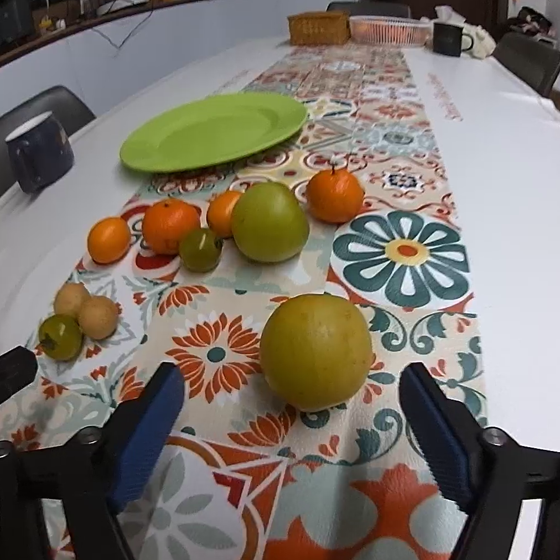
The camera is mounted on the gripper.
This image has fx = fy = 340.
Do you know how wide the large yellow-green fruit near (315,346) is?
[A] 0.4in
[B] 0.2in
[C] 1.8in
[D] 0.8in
[C]
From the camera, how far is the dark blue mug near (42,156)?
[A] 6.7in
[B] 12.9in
[B]
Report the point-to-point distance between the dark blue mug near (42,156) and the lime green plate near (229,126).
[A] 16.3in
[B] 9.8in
[B]
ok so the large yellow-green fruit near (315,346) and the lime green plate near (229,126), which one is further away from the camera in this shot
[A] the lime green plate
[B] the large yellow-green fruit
[A]
